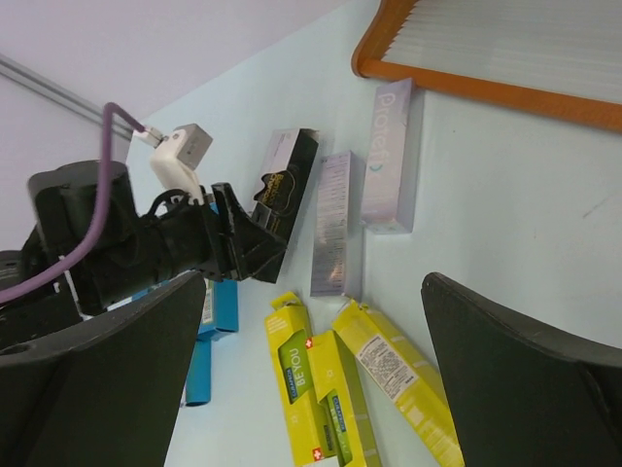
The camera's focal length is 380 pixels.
1. As seen in the photo, which lies farther from the camera: the point at <513, 54> or the point at <146, 244>?
The point at <513, 54>.
2. Estimate depth: the point at <70, 60>.
About 71.9 centimeters.
3. Depth of the point at <216, 194> from the viewer?
About 37.0 centimeters.
